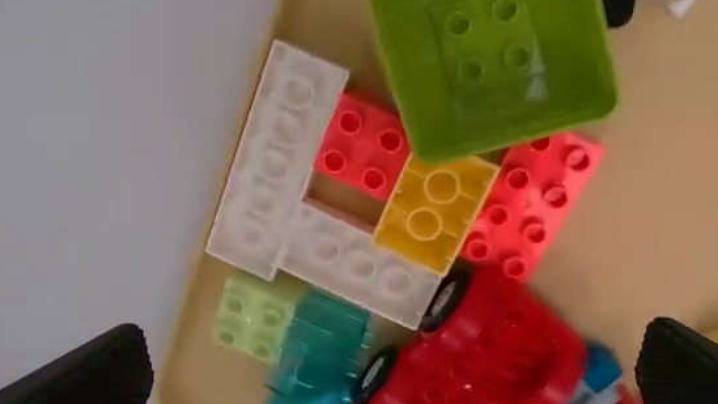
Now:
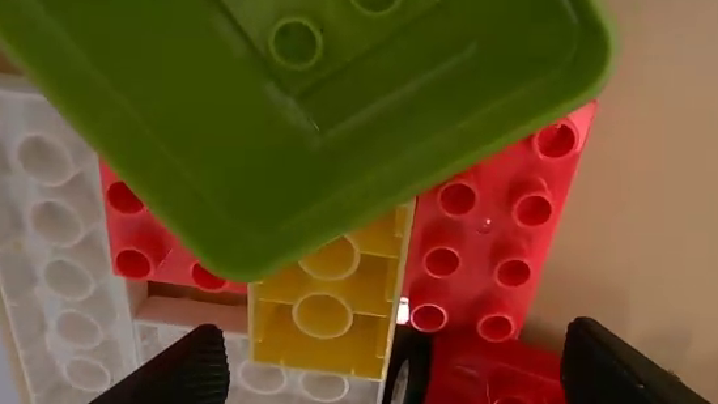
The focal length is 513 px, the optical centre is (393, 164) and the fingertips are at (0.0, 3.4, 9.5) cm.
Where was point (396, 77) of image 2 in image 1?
[511, 100]
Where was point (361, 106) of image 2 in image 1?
[489, 109]
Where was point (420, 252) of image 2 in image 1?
[488, 206]
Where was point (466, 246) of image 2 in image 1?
[514, 210]
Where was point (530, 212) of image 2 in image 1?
[554, 200]
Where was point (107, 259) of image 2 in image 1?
[300, 162]
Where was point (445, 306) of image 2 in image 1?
[489, 245]
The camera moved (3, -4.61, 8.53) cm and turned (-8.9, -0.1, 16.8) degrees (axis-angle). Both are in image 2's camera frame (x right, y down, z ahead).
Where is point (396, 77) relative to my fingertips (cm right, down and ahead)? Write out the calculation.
In image 1: (511, 100)
Lens distortion: small
With the camera's turn undone = (511, 100) rotated by (8.9, 0.1, -16.8) degrees = (480, -15)
Parallax in y = -15 − 77 = -92 px
Pixels from centre = -15 − 164 = -179 px
Depth = (focal length × move down − pixels from centre × move ahead) ÷ parallax = (513 × (-4.61) − (-179) × 8.53) ÷ (-92) = (-2364.93 − (-1526.87)) ÷ (-92) = -838.06 ÷ (-92) = 9.1 cm
Right of the camera = (x − centre x) × depth ÷ focal length = (396 − 393) × 9.1 ÷ 513 = 0.1 cm
Down from the camera = (y − centre y) × depth ÷ focal length = (77 − 164) × 9.1 ÷ 513 = -1.5 cm
From the fingertips = (right, down, depth) − fingertips = (0.1, -1.5, 9.1) − (0.0, 3.4, 9.5) = (0.1, -4.9, -0.4) cm
Between the fingers? no
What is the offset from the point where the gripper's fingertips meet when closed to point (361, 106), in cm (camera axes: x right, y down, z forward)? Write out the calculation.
In image 1: (489, 109)
Lens distortion: small
With the camera's turn undone = (489, 109) rotated by (8.9, 0.1, -16.8) degrees = (461, 1)
Parallax in y = 1 − 106 = -105 px
Pixels from centre = 1 − 164 = -163 px
Depth = (focal length × move down − pixels from centre × move ahead) ÷ parallax = (513 × (-4.61) − (-163) × 8.53) ÷ (-105) = (-2364.93 − (-1390.39)) ÷ (-105) = -974.54 ÷ (-105) = 9.3 cm
Right of the camera = (x − centre x) × depth ÷ focal length = (361 − 393) × 9.3 ÷ 513 = -0.6 cm
Down from the camera = (y − centre y) × depth ÷ focal length = (106 − 164) × 9.3 ÷ 513 = -1.1 cm
From the fingertips = (right, down, depth) − fingertips = (-0.6, -1.1, 9.3) − (0.0, 3.4, 9.5) = (-0.6, -4.5, -0.2) cm
Between the fingers? no
